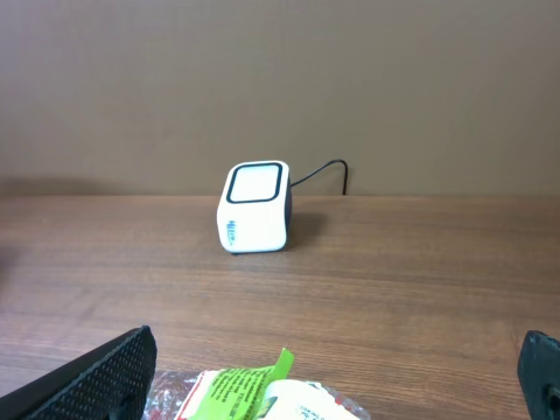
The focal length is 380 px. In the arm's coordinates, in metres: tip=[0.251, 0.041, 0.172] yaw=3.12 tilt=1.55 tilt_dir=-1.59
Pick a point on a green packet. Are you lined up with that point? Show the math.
Green packet: at (225, 397)
Where the gripper would land, going straight down: below the picture
Gap right in the picture ≈ -0.089 m
Gap up in the picture ≈ 0.106 m
Picture right, in the arm's axes = (cos(yaw), sin(yaw)) = (cos(3.12), sin(3.12)) = (-1.000, 0.022)
Picture up, in the arm's axes = (-sin(yaw), cos(yaw)) = (-0.022, -1.000)
Move = gap right × picture right + gap up × picture up = -0.089 × (-1.000, 0.022) + 0.106 × (-0.022, -1.000) = (0.087, -0.108) m
Target = tip + move = (0.251, 0.041) + (0.087, -0.108) = (0.338, -0.067) m
Distance to move = √(0.087² + (-0.108)²) = 0.139 m
Lined up (within 0.02 m)? 0.139 ≥ 0.02, so no
